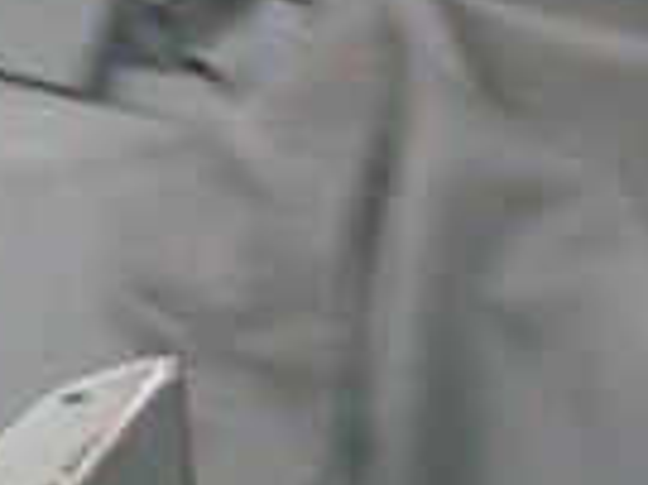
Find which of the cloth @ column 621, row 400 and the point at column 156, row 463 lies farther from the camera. The cloth @ column 621, row 400.
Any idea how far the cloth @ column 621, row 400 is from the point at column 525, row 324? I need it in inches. About 0.9 in.
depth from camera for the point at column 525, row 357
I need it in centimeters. About 17.4 cm.
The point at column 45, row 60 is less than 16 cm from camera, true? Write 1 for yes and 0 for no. 0
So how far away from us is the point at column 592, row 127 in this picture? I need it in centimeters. About 20.6 cm.
